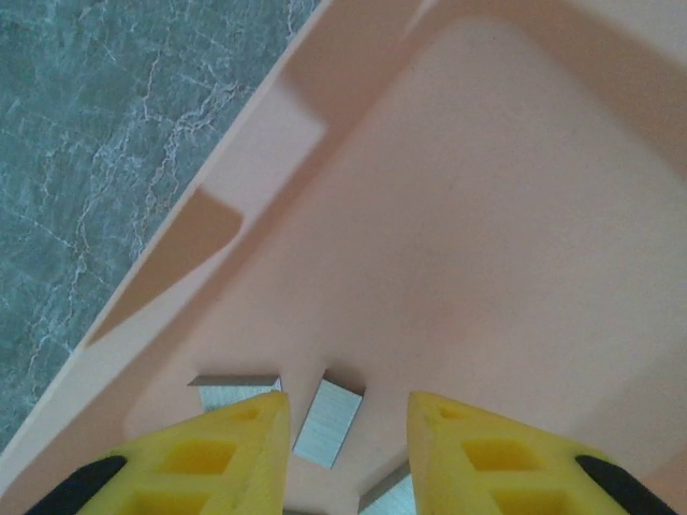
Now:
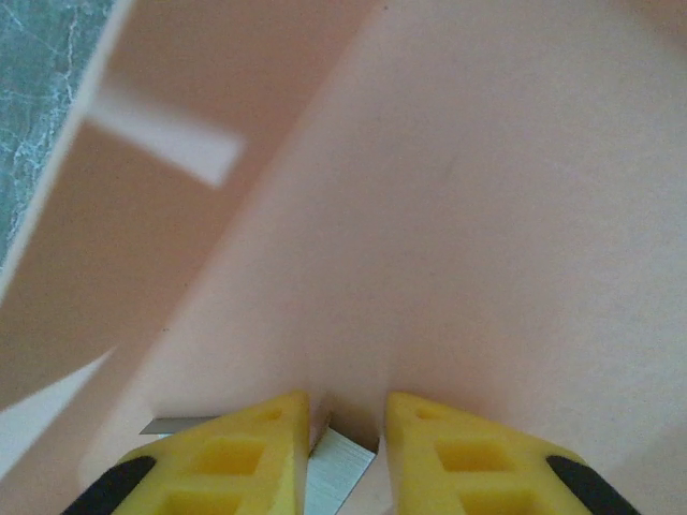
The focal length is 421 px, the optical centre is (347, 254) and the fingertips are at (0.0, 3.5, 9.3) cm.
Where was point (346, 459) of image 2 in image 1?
[343, 404]
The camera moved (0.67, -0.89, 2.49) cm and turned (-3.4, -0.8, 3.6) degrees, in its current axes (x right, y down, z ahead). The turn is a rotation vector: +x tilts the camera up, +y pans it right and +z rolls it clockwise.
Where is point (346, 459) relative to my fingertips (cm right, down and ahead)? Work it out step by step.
Match in image 1: (343, 404)
Lens distortion: small
With the camera's turn undone = (343, 404) rotated by (3.4, 0.8, -3.6) degrees = (357, 376)
Disparity in y = 376 − 459 = -83 px
Pixels from centre = 376 − 254 = 122 px
Depth = (focal length × move down − pixels from centre × move ahead) ÷ disparity = (421 × (-0.89) − 122 × 2.49) ÷ (-83) = (-374.69 − 303.78) ÷ (-83) = -678.47 ÷ (-83) = 8.2 cm
Right of the camera = (x − centre x) × depth ÷ focal length = (346 − 347) × 8.2 ÷ 421 = 0.0 cm
Down from the camera = (y − centre y) × depth ÷ focal length = (459 − 254) × 8.2 ÷ 421 = 4.0 cm
Offset = (right, down, depth) − fingertips = (0.0, 4.0, 8.2) − (0.0, 3.5, 9.3) = (0.0, 0.5, -1.1) cm
Would closing now pinch that exact spot? yes
